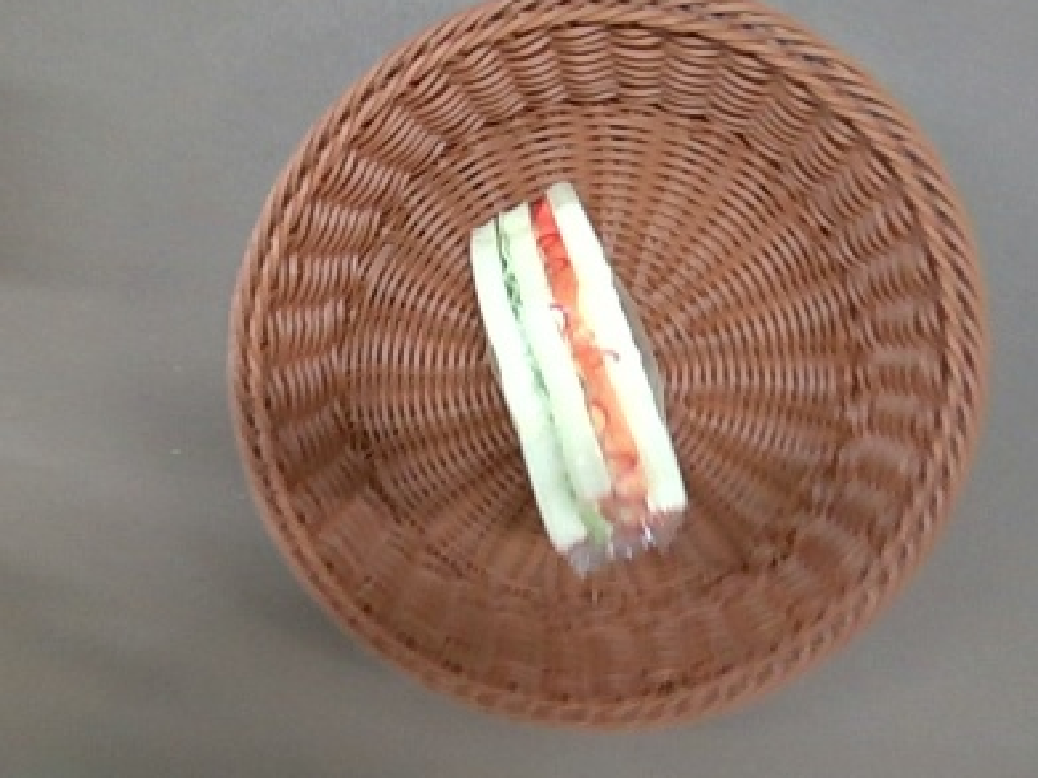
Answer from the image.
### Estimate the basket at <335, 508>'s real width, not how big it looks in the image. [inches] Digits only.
11.3

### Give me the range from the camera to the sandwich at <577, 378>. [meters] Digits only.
0.359

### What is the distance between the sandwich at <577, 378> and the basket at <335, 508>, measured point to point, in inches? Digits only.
5.3

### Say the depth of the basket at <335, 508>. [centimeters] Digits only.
44.2

